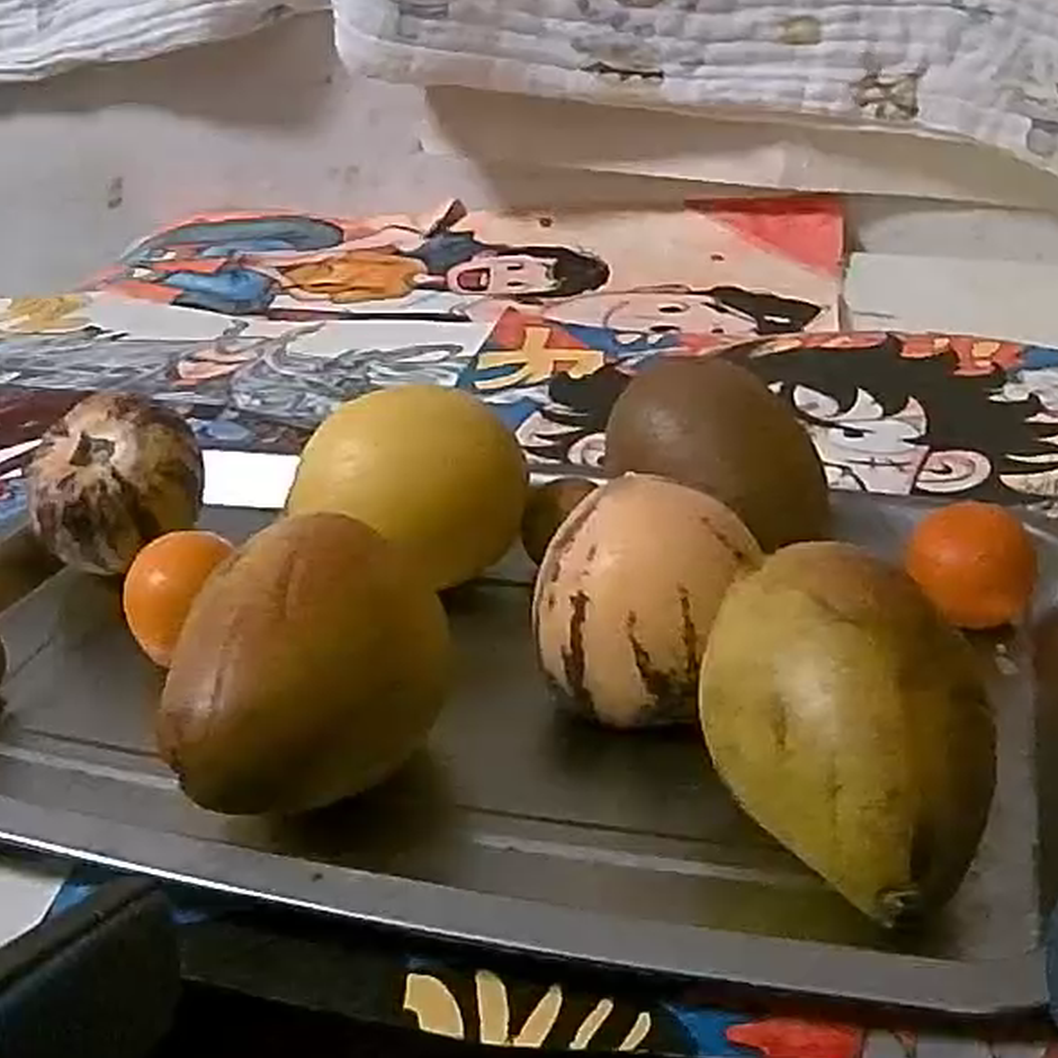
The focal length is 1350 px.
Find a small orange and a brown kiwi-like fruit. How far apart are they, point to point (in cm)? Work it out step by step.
Small orange: pixel (972, 556), depth ≈ 32.1 cm
Brown kiwi-like fruit: pixel (711, 427), depth ≈ 33.1 cm
Difference across the image ≈ 7.1 cm
Depth difference = 33.1 − 32.1 = 1.0 cm
Total distance = √(difference across the image² + depth difference²) = √(7.1² + 1.0²) = 7.2 cm
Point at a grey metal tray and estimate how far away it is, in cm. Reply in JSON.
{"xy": [542, 833], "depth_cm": 26.3}
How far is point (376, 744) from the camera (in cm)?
24.9
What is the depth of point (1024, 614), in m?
0.330
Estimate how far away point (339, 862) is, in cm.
25.2
